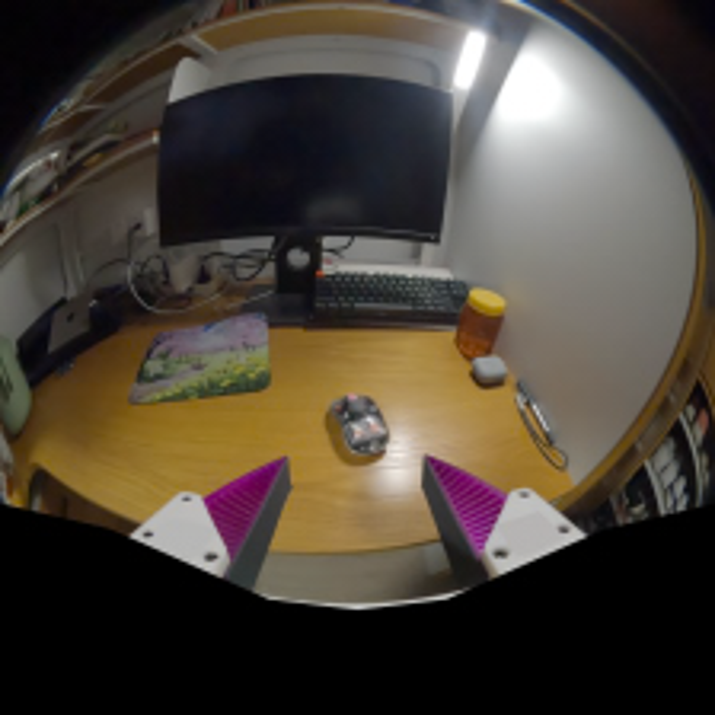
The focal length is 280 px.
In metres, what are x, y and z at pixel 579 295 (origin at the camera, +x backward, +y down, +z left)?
(-0.296, -0.087, -0.316)

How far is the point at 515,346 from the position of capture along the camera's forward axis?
0.461 metres

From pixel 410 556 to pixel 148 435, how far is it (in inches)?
40.02

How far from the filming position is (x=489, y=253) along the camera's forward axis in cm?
51.8

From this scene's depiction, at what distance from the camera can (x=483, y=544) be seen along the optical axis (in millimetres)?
70

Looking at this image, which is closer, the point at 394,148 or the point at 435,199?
the point at 394,148

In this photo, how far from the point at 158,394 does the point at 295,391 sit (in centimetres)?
23.6

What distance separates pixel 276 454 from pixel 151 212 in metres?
0.787

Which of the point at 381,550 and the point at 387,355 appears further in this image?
the point at 387,355

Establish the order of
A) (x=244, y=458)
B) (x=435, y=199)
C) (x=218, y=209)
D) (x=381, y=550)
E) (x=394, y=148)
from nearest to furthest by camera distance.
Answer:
(x=381, y=550), (x=244, y=458), (x=394, y=148), (x=218, y=209), (x=435, y=199)

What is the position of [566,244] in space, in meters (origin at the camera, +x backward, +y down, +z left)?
(-0.304, -0.169, -0.314)

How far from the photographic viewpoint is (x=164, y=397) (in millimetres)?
362

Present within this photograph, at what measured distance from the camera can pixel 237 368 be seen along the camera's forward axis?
43.6 cm

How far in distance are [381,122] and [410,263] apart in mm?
457

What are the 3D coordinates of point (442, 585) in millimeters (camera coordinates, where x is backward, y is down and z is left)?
(-757, 889, -326)

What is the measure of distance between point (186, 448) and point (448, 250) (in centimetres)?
75.7

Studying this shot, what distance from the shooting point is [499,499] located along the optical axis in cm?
9.8

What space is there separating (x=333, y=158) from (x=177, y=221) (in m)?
0.313

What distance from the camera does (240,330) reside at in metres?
0.515

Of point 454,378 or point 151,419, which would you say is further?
point 454,378

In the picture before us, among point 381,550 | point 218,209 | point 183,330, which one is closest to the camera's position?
point 381,550

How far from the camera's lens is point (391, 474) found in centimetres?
31.2

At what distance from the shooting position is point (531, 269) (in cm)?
39.7
